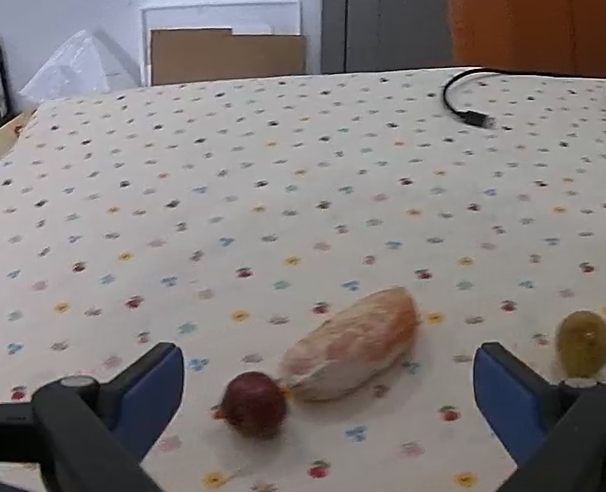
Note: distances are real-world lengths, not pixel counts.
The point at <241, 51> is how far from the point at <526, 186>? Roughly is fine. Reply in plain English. The point at <526, 186> and the point at <241, 51> sit about 1387 mm from each other.
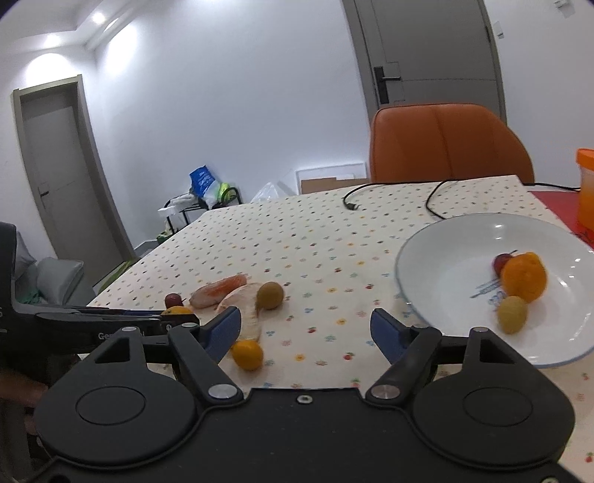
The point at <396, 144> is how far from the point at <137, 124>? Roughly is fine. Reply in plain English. The point at <137, 124> and the point at <396, 144> sit about 2319 mm from each other.
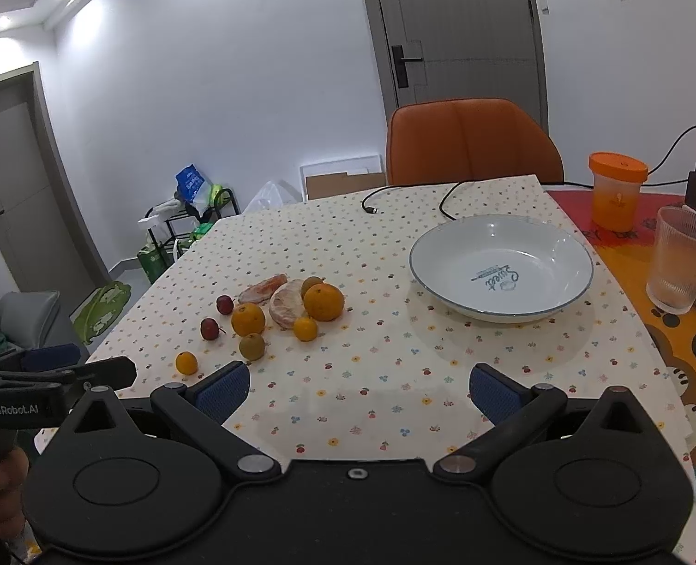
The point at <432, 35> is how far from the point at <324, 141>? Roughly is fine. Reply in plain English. The point at <324, 141> and the point at <432, 35> sit about 832 mm from each other.
